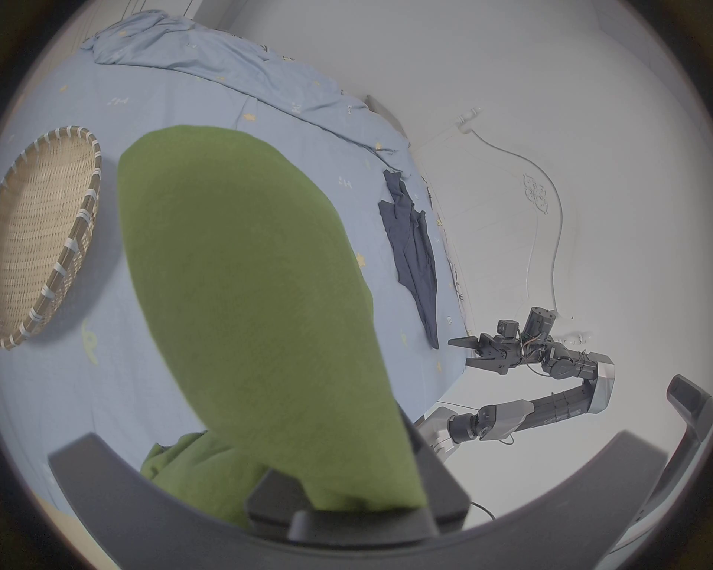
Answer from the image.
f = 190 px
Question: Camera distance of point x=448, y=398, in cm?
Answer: It's roughly 96.6 cm from the lens.

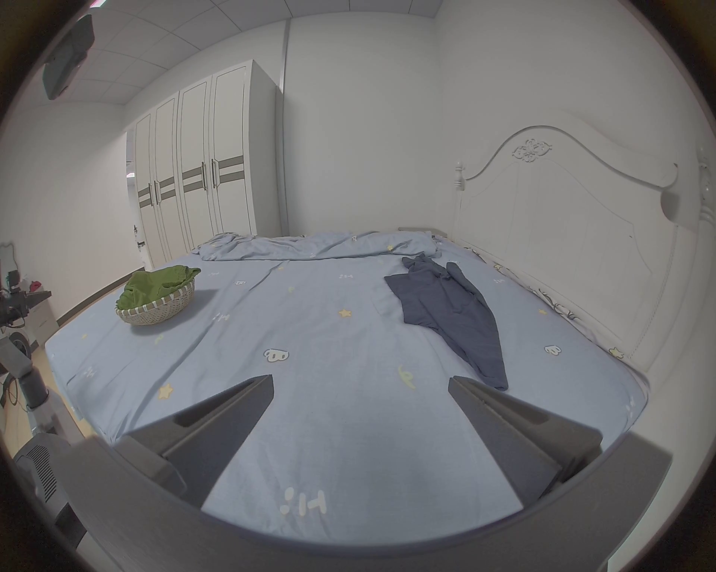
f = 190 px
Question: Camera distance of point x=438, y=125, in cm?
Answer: It's roughly 144.1 cm from the lens.

